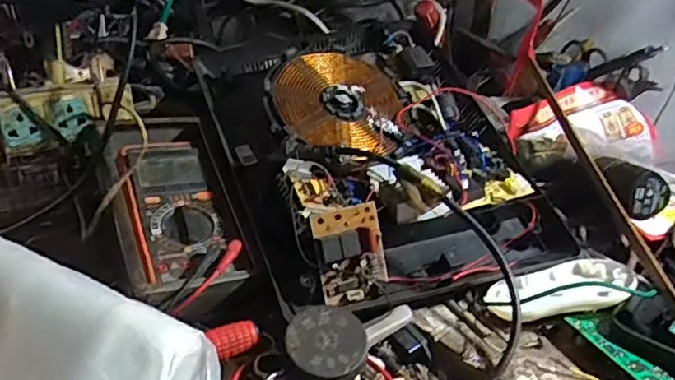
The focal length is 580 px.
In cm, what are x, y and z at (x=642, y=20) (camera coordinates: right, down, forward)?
(54.6, -30.4, 103.6)

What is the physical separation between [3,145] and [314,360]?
0.345 meters

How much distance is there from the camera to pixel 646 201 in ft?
1.851

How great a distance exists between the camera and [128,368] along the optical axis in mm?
290

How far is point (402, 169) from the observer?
0.498m

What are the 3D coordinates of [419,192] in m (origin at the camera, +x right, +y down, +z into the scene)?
(0.069, 0.002, 0.490)

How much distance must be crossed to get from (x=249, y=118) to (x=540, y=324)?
0.352 m

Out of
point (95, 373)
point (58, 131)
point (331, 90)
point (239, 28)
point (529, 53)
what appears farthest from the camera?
point (239, 28)

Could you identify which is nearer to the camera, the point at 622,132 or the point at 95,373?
the point at 95,373

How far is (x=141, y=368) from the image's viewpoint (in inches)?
11.44

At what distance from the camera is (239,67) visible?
68.1cm

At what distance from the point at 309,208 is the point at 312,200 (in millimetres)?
14

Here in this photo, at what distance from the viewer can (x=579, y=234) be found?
1.902 feet

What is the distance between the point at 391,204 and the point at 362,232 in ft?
0.176

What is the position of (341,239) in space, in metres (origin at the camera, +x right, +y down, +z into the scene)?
(0.003, 0.040, 0.466)

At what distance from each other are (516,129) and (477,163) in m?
0.170

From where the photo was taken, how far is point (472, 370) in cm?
43.9

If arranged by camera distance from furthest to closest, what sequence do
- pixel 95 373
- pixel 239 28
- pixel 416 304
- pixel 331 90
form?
pixel 239 28 → pixel 331 90 → pixel 416 304 → pixel 95 373

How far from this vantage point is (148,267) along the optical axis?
46.7 centimetres

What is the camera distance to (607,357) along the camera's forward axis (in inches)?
17.00

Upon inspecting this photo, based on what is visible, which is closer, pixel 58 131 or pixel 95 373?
pixel 95 373

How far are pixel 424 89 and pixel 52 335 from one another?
48.0 cm

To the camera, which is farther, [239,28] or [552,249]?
[239,28]
